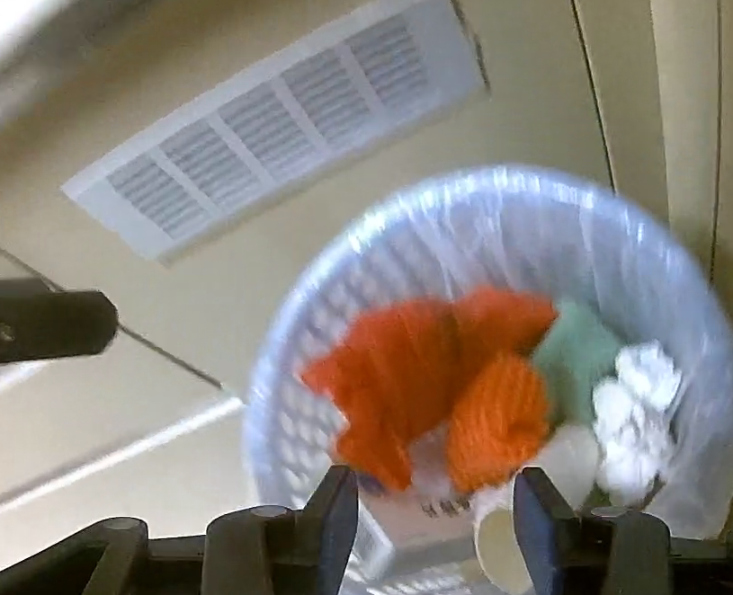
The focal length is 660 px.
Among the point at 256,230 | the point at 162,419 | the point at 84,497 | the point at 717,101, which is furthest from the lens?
the point at 84,497

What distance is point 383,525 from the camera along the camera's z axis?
1.039ft

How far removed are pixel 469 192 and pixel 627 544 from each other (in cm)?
29.9

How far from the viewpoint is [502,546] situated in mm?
283

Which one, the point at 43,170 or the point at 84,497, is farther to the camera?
the point at 84,497

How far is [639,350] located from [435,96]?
0.178 meters

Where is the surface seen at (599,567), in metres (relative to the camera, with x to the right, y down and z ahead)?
(0.034, 0.040, 0.089)

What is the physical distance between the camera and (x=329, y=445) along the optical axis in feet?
1.214

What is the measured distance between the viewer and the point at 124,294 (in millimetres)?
432

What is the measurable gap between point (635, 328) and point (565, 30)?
0.170m

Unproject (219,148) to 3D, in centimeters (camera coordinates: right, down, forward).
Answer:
(-8.1, -8.0, 35.2)

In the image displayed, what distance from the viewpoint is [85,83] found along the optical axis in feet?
0.964

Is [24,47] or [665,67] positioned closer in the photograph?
[24,47]

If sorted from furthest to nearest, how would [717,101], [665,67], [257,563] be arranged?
1. [665,67]
2. [717,101]
3. [257,563]

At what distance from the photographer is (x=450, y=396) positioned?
346 mm

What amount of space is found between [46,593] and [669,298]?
30.4cm

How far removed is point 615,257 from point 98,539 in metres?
0.310

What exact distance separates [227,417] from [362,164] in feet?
1.022

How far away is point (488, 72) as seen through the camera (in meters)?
0.351

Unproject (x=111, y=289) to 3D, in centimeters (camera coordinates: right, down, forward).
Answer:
(-16.9, -0.6, 42.4)

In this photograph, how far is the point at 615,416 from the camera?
32.7 cm

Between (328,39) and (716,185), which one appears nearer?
(328,39)

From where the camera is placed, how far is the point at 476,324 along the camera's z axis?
14.01 inches
